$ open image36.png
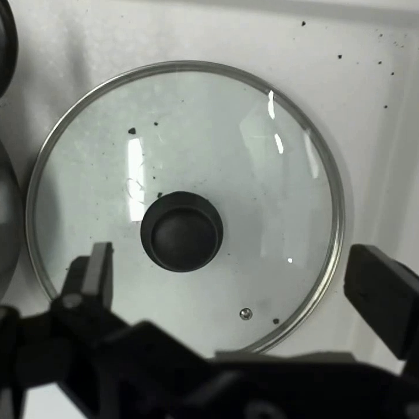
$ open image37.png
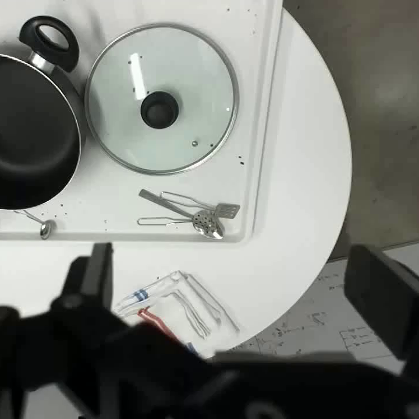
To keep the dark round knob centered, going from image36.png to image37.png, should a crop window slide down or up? up
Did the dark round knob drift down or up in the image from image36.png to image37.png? up
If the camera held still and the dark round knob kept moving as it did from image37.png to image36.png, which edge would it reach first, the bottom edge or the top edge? the bottom edge
